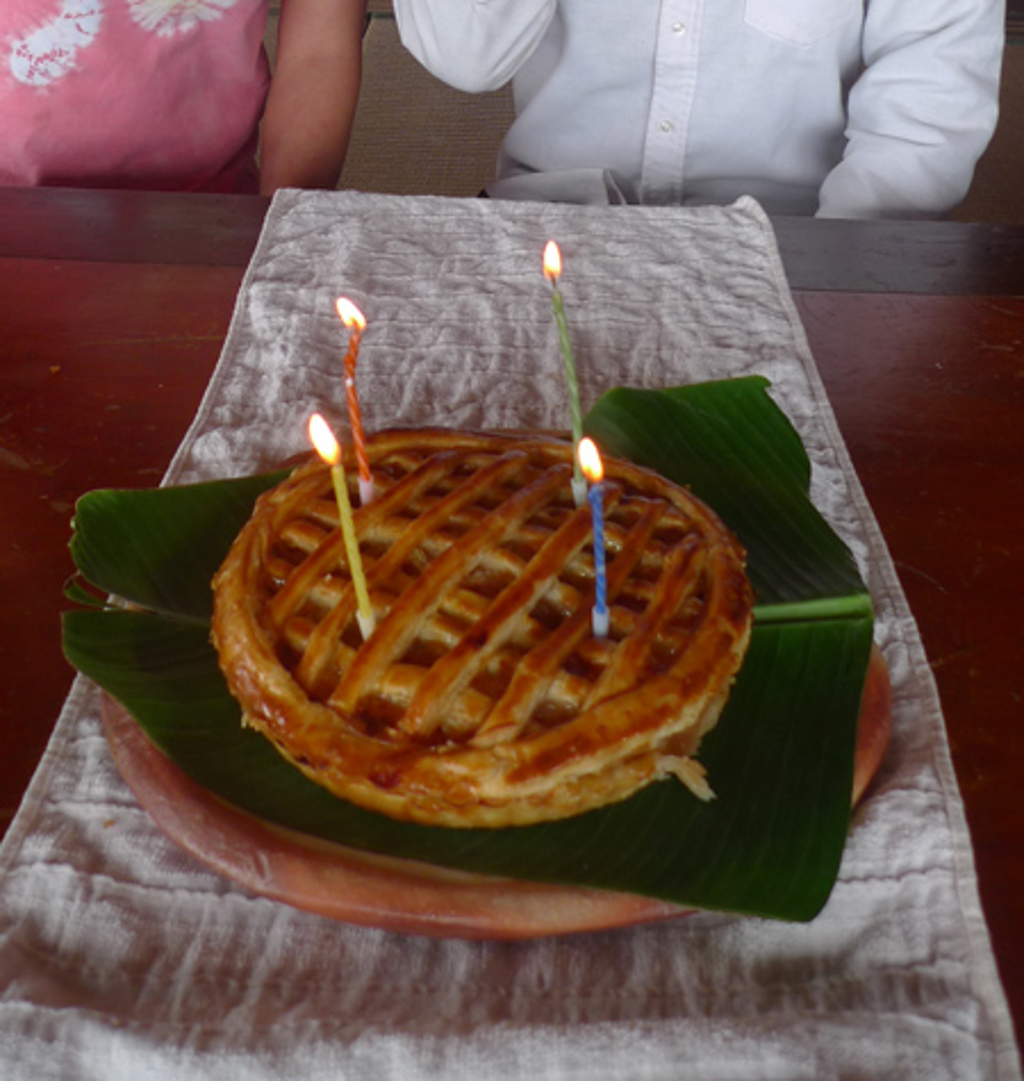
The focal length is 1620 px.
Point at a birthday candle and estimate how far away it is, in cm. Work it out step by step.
Location: (567, 362)
Endpoints: (551, 242), (581, 506)
Size in pixels = √((581 - 551)² + (506 - 242)²) = 266 px
Actual size ≈ 11.4 cm
Depth = focal length · actual size / size in pixels = 1620 · 11.4 / 266 = 69.4 cm
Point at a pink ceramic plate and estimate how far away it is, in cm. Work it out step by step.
Location: (390, 877)
Endpoints: (185, 850), (861, 795)
Size in pixels = √((861 - 185)² + (850 - 795)²) = 678 px
Actual size ≈ 25.6 cm
Depth = focal length · actual size / size in pixels = 1620 · 25.6 / 678 = 61.2 cm
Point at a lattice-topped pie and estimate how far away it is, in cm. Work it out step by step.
Location: (483, 631)
Endpoints: (215, 622), (747, 640)
Size in pixels = √((747 - 215)² + (640 - 622)²) = 532 px
Actual size ≈ 21.4 cm
Depth = focal length · actual size / size in pixels = 1620 · 21.4 / 532 = 65.2 cm
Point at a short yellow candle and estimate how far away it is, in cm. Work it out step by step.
Location: (344, 520)
Endpoints: (317, 413), (369, 636)
Size in pixels = √((369 - 317)² + (636 - 413)²) = 229 px
Actual size ≈ 9.1 cm
Depth = focal length · actual size / size in pixels = 1620 · 9.1 / 229 = 64.4 cm
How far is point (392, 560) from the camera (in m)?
0.676
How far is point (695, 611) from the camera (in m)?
0.670
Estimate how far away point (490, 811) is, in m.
0.614
